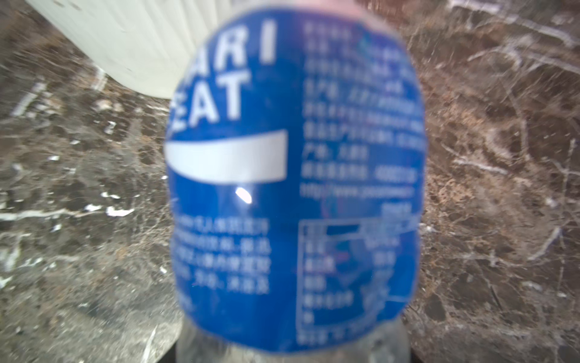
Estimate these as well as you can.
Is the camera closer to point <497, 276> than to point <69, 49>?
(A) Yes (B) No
(A)
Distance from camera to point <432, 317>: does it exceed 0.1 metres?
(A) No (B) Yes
(B)
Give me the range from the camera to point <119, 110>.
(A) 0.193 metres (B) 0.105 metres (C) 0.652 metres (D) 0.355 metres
(A)
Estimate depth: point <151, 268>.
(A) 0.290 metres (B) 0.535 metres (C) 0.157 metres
(C)
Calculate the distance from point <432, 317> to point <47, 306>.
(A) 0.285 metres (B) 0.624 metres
(A)
